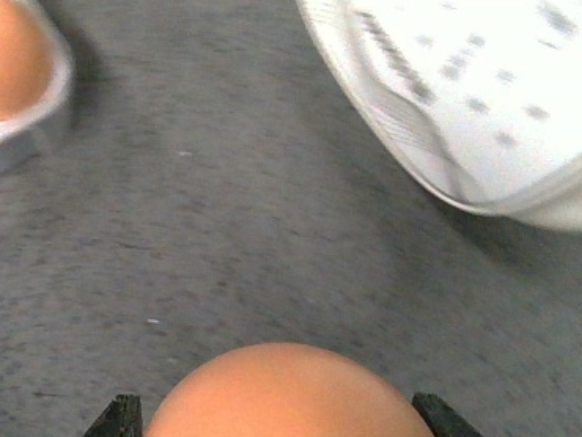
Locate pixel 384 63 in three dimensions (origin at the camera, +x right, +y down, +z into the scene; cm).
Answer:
(3.5, -6.0, 25.6)

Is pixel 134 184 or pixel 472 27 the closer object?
pixel 472 27

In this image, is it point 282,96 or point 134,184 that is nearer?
point 134,184

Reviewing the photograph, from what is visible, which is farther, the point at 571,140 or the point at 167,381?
the point at 167,381

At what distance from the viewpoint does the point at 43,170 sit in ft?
0.84

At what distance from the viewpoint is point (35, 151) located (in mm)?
250

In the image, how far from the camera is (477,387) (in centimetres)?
26.3

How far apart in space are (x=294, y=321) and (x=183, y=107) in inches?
4.30

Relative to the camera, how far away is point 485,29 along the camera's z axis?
0.21 m

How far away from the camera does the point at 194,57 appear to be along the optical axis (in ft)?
0.98

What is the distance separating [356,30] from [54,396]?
0.18 metres

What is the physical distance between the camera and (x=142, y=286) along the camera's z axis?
246 millimetres

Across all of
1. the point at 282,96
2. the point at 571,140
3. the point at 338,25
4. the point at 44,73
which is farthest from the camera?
the point at 282,96

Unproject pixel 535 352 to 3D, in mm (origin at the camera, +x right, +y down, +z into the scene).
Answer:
(103, 58, 276)

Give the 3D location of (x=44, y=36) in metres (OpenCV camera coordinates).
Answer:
(-0.090, -0.066, 0.225)

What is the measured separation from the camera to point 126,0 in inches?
11.87

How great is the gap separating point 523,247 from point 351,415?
0.789ft

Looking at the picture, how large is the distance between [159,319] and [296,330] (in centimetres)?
5.6

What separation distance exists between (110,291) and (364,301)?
0.10m

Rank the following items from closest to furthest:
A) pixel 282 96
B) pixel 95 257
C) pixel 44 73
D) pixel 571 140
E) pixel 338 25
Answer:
pixel 571 140
pixel 44 73
pixel 95 257
pixel 338 25
pixel 282 96

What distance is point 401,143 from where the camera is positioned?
26.6 cm

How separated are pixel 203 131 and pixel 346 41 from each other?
0.07m

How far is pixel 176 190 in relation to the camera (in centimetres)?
26.8
